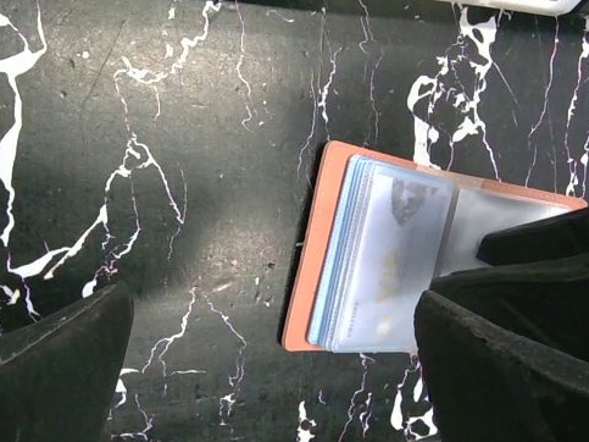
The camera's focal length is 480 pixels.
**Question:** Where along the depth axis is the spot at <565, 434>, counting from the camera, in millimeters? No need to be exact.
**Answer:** 72

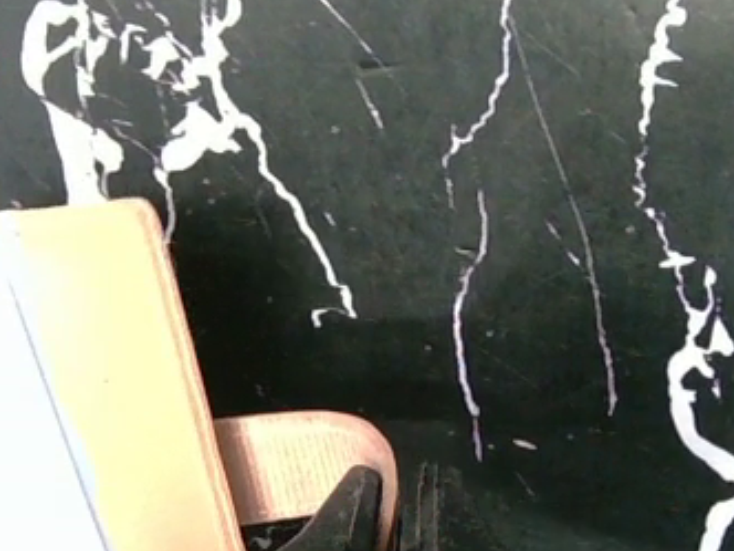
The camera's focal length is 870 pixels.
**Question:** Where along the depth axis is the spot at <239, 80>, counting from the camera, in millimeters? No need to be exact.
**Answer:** 176

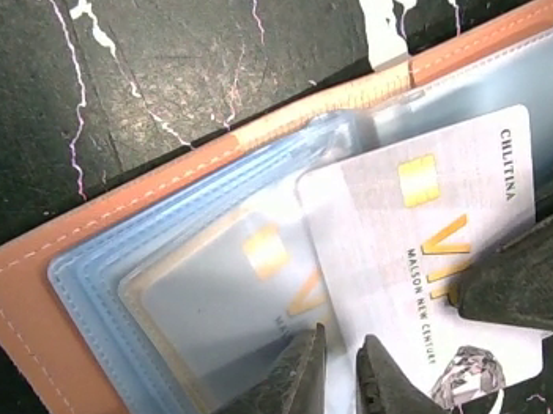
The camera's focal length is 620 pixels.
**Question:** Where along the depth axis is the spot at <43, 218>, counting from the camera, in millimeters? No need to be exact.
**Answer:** 121

